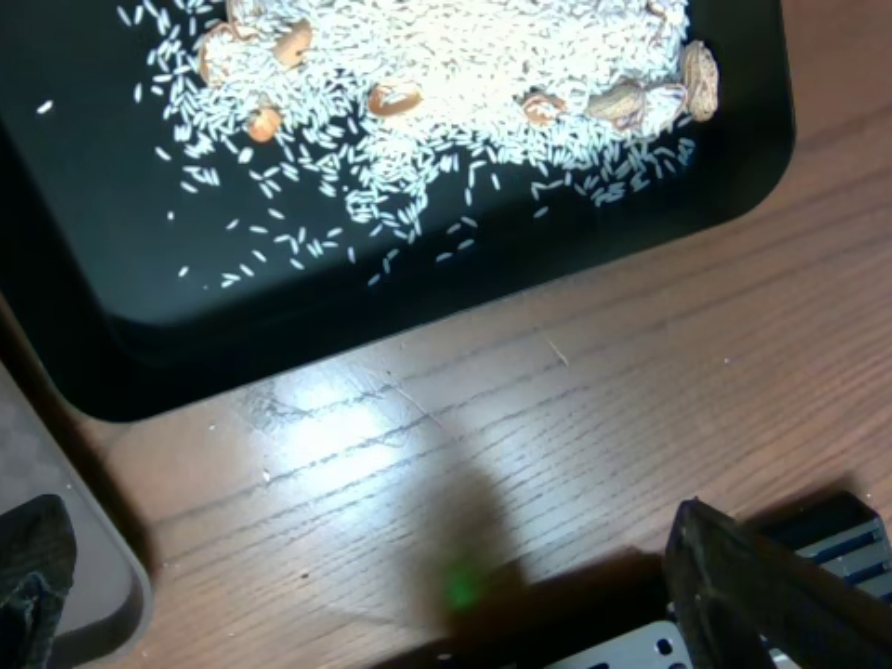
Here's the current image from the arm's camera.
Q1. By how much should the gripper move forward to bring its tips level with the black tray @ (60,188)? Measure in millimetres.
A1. 165 mm

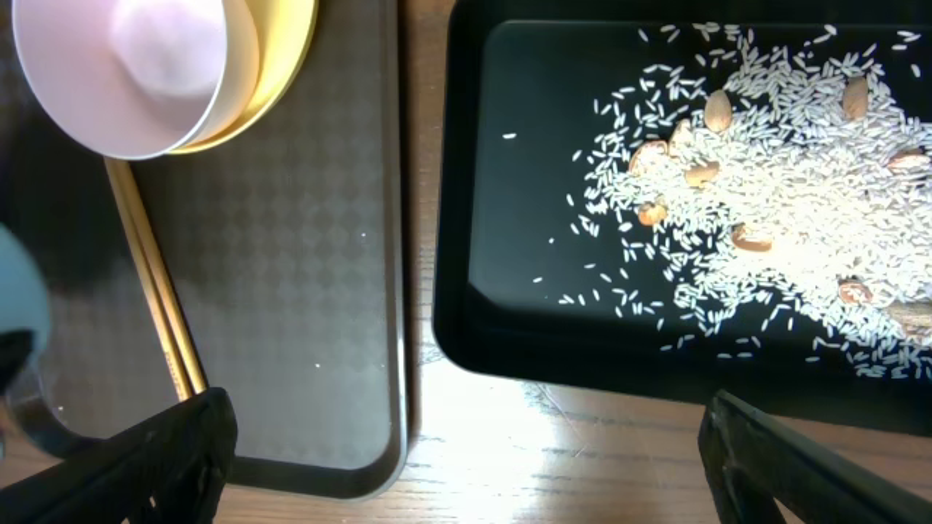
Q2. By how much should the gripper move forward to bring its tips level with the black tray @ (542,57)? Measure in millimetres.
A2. 188 mm

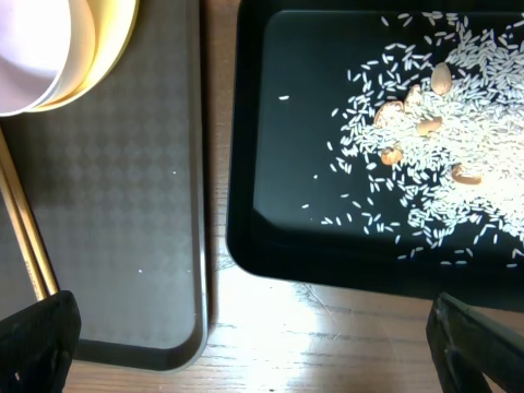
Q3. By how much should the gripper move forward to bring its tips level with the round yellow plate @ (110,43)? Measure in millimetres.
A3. 190 mm

